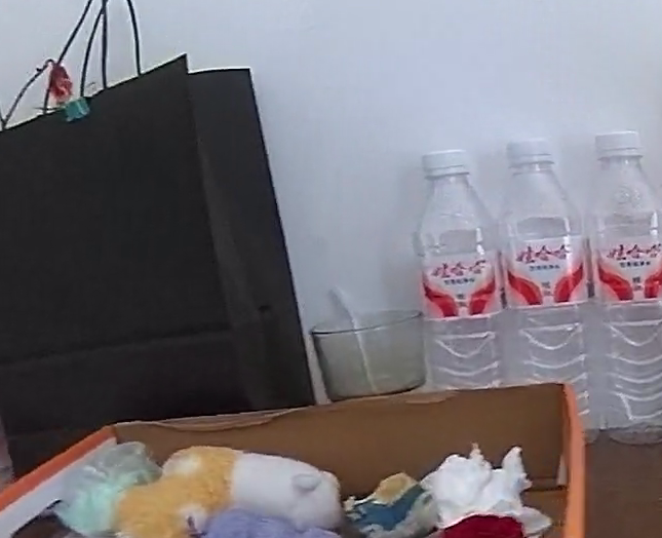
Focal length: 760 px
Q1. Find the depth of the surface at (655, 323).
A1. 49.6 cm

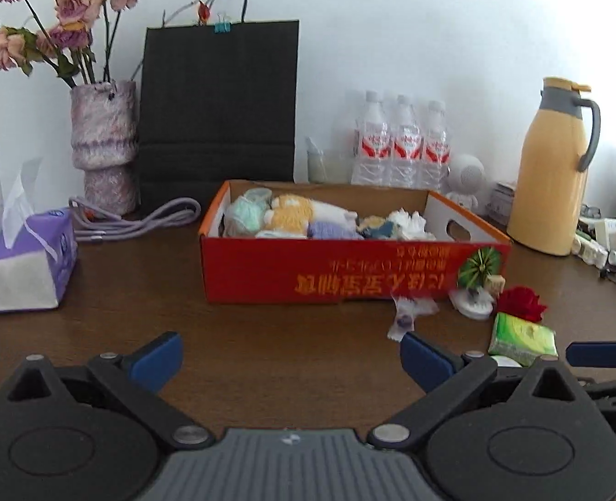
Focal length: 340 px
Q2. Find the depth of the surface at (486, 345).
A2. 27.8 cm

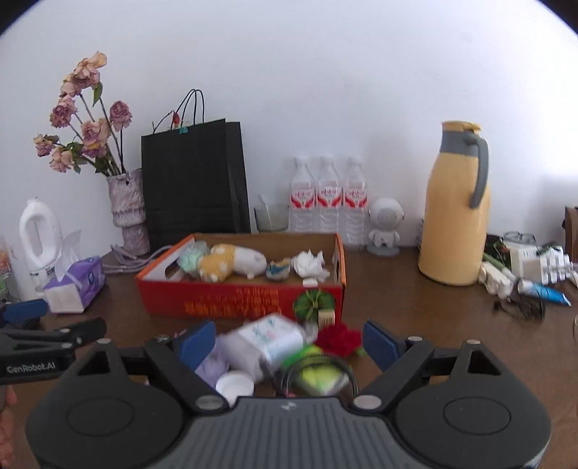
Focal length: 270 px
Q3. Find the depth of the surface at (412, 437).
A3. 4.2 cm

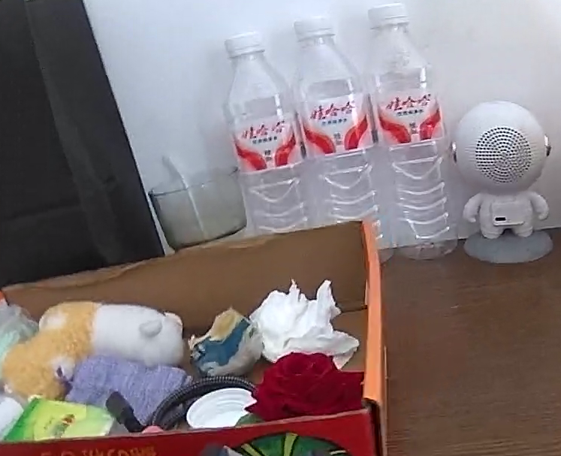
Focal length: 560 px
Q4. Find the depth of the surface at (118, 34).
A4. 52.0 cm

